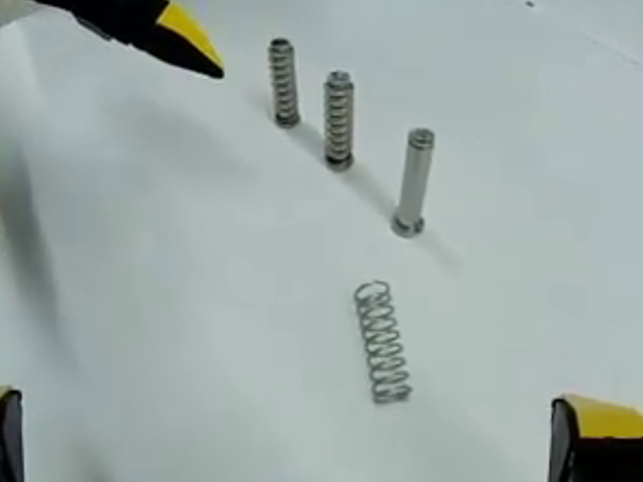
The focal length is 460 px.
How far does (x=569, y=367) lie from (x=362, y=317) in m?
0.099

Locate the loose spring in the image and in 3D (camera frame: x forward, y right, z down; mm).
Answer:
(380,339), at (196, 26, 42)

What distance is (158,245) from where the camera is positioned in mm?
231

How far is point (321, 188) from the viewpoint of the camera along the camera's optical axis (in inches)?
10.03

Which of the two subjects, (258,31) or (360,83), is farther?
(258,31)

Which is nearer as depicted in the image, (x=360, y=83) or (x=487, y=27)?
(x=360, y=83)

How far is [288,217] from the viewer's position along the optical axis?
0.795 feet

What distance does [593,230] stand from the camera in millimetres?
230

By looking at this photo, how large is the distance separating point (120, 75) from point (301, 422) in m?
0.322

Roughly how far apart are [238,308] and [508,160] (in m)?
0.184

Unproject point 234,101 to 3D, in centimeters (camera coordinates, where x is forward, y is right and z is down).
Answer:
(31.4, -6.1, -9.9)

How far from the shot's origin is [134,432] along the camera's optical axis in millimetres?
168

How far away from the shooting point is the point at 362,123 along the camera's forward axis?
0.963 feet

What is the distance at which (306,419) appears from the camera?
0.174 m

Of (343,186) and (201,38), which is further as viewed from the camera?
(343,186)

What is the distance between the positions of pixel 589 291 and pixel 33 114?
1.359ft

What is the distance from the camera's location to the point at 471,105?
30.6 cm

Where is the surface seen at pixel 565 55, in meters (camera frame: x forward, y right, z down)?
(0.360, 0.230, -0.164)
